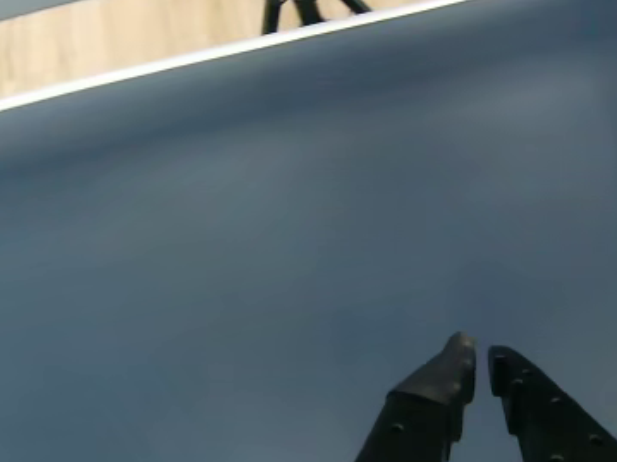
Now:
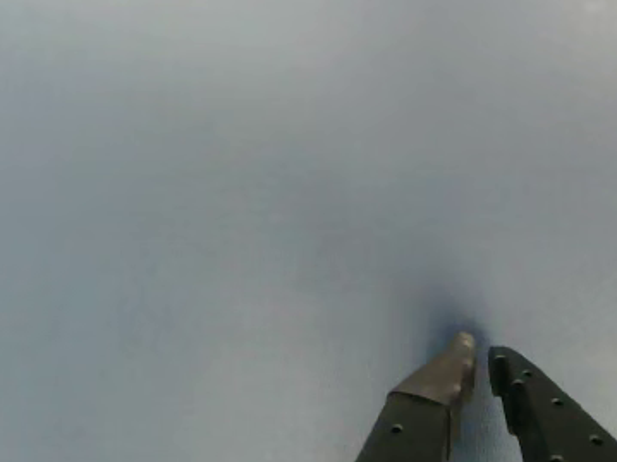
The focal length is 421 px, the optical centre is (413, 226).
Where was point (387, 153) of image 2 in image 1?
out of view
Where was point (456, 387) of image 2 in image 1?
on the gripper
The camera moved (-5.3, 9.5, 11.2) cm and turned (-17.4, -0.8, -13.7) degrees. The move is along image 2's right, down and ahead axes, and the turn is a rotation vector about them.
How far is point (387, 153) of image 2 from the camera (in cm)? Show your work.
Match in image 1: out of view, so can't triangulate
Depth ≈ 12.7 cm
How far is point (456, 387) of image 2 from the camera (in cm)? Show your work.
Match in image 1: it moves with the camera, so can't triangulate
Depth ≈ 9.9 cm
